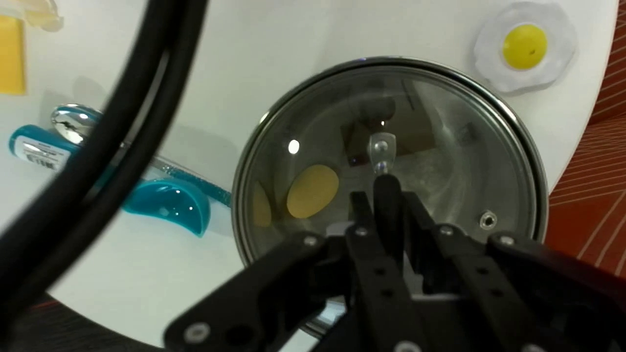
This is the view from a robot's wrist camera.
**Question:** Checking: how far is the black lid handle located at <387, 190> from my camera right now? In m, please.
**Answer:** 0.161

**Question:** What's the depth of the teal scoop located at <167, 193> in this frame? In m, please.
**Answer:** 0.293

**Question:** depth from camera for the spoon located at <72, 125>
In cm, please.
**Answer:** 29.8

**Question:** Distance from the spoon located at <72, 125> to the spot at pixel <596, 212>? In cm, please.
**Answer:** 48.0

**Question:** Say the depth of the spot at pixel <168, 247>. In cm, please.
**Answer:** 33.1

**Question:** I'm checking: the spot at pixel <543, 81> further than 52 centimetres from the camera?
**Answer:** no

